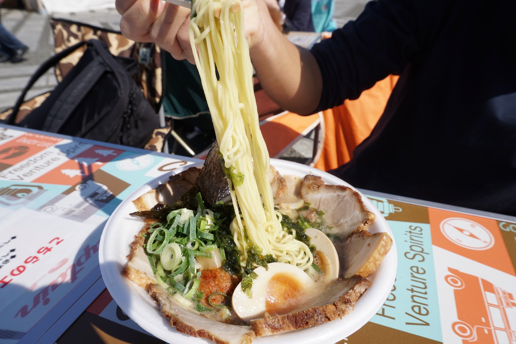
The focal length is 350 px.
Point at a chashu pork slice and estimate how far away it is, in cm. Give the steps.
Position in the image: (316, 308)
Opposite edges: (256, 333), (370, 284)
Span in the image = sqrt((370 - 256)**2 + (333 - 284)**2) = 124 px
Actual span ~ 8.0 cm
Distance = focal length * actual span / span in the image = 350 * 8.0 / 124 = 22.6 cm
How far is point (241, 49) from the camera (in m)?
0.267
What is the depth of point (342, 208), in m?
0.309
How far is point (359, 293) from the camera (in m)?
0.229
